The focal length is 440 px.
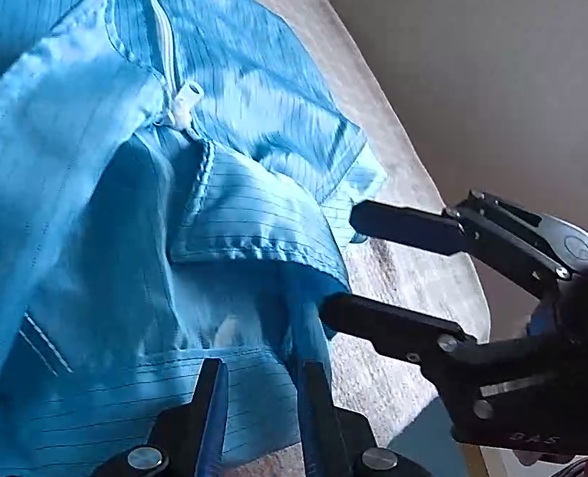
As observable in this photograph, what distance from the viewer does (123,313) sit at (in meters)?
0.13

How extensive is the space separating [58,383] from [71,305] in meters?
0.03

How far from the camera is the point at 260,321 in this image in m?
0.17

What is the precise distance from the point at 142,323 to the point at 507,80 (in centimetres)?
108.5

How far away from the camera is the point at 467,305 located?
531 millimetres

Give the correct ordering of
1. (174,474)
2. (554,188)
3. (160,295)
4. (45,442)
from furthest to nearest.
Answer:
(554,188) → (160,295) → (45,442) → (174,474)

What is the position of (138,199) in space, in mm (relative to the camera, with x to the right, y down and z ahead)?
(-52, -14, 143)

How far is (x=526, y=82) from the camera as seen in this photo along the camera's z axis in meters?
0.92

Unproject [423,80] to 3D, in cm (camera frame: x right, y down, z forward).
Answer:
(34.6, -42.0, 109.0)

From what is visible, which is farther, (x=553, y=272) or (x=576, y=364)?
(x=553, y=272)

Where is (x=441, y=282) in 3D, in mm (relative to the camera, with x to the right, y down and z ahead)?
(170, 50, 490)

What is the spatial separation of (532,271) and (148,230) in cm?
16.2

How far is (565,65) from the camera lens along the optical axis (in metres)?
0.86

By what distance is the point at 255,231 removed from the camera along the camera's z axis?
158 mm

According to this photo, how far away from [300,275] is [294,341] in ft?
0.09

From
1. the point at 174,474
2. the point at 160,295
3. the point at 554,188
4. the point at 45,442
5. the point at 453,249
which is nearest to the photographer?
the point at 174,474

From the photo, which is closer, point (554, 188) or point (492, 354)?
point (492, 354)

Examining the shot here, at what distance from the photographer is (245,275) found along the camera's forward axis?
0.16 m

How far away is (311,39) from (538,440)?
1.767 feet

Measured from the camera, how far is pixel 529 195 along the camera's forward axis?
38.18 inches

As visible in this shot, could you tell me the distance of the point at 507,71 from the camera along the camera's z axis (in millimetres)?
945

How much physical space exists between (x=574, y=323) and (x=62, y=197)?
167 millimetres

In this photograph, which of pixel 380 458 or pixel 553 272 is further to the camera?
pixel 553 272
